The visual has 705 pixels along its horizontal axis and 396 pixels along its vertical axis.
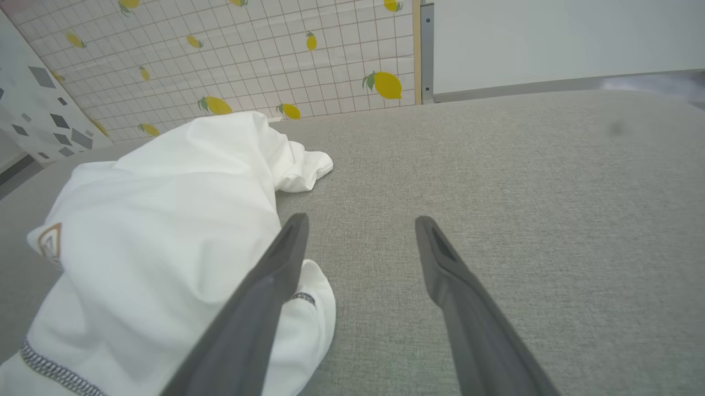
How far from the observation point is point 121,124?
1.006 meters

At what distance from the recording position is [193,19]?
0.729m

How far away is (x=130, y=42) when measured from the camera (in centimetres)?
78.8

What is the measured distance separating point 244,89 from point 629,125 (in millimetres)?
906

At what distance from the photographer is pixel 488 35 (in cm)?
82.8

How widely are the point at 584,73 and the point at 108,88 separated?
1.609 metres

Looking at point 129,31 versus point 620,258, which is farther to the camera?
point 129,31

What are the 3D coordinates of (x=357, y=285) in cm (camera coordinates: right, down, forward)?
(0.3, 6.0, 18.3)

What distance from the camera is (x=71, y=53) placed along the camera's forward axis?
2.700 ft

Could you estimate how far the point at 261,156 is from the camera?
8.64 inches

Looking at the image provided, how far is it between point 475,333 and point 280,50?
2.838ft

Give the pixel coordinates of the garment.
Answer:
(165, 231)

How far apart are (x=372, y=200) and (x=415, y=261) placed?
69 millimetres

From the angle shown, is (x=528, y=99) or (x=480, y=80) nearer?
(x=528, y=99)

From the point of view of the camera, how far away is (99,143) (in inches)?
42.04

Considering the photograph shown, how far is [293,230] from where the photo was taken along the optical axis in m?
0.098

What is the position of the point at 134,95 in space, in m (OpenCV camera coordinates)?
(-0.759, -0.354, 0.914)

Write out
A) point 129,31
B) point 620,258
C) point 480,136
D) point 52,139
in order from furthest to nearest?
1. point 52,139
2. point 129,31
3. point 480,136
4. point 620,258
